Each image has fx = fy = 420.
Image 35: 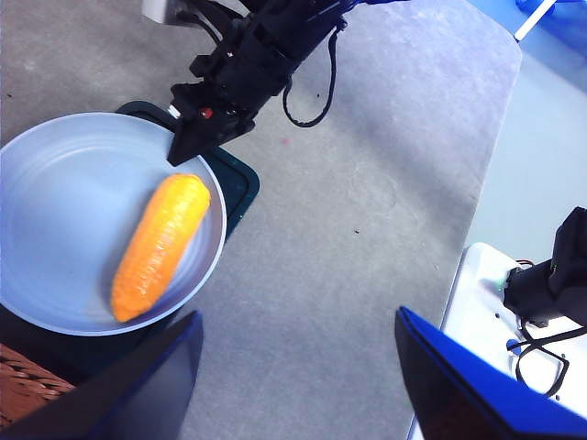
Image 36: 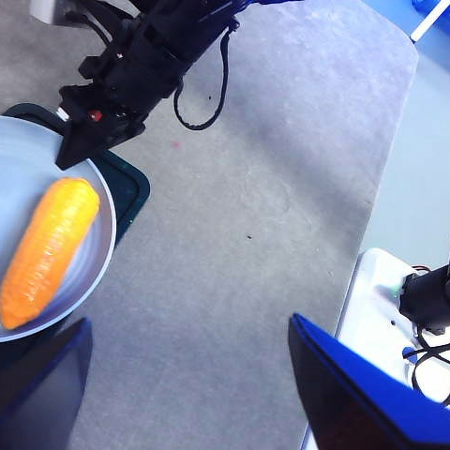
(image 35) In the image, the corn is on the left.
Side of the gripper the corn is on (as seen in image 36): left
